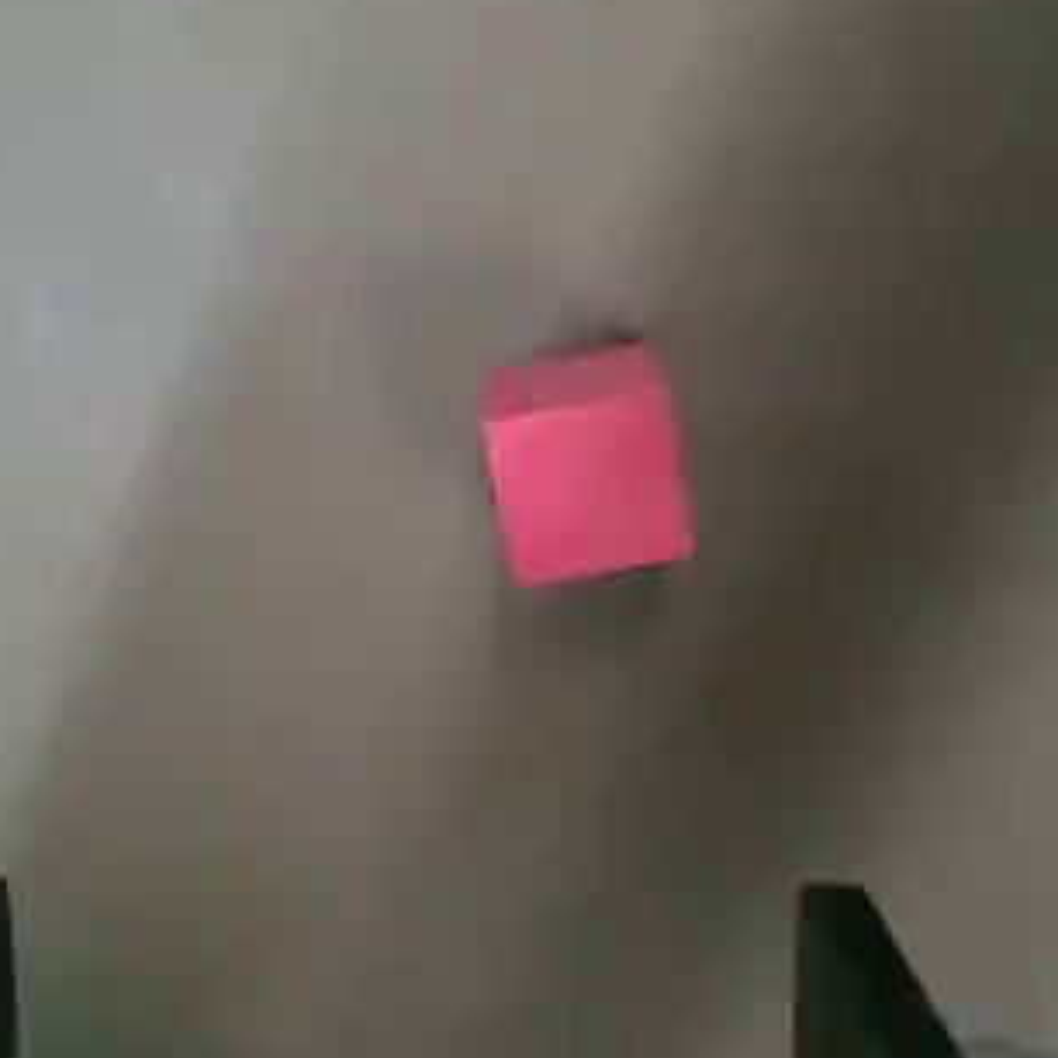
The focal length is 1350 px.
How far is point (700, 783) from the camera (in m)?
0.54
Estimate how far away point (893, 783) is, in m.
0.54
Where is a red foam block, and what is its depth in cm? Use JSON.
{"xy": [589, 461], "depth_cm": 42.6}
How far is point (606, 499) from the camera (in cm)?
43.0
